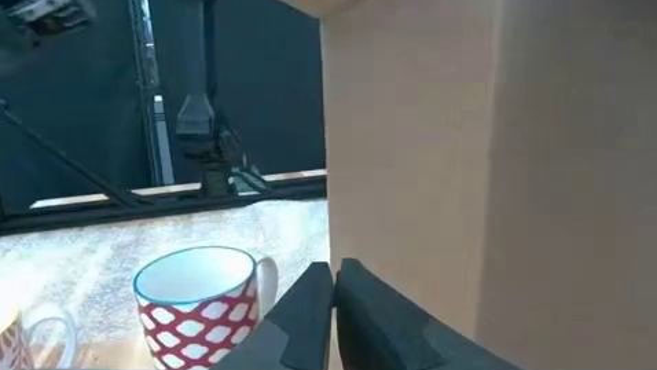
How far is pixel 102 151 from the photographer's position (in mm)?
1342

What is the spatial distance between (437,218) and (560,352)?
0.064 m

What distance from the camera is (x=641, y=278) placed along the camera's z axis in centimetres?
16.1

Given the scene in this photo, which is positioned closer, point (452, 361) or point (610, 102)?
point (452, 361)

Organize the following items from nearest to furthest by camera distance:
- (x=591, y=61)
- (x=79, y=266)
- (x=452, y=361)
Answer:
(x=452, y=361) < (x=591, y=61) < (x=79, y=266)

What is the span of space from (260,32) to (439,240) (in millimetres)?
1005

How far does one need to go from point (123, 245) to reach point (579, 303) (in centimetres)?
58.7

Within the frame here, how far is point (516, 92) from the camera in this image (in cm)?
13.5

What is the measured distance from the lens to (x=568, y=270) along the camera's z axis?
0.155 m

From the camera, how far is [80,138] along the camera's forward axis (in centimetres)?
131.2

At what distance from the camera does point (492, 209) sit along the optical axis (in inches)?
5.66

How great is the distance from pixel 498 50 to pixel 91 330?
431 millimetres

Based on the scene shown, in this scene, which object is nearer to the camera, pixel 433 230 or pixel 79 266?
pixel 433 230

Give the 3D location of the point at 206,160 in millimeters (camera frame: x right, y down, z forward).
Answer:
(-203, -41, 731)

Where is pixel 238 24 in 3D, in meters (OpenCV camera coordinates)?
(-0.216, -0.383, 1.061)

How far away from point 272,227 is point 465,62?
531 mm

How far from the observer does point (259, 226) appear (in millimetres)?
661

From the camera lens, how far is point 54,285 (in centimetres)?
49.5

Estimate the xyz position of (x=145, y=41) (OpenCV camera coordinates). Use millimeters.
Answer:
(-558, -434, 1323)

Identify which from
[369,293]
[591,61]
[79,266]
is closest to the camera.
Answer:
[369,293]

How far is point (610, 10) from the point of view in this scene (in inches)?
5.24

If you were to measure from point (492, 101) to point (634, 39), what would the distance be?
43mm

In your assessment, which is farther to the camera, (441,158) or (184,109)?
(184,109)
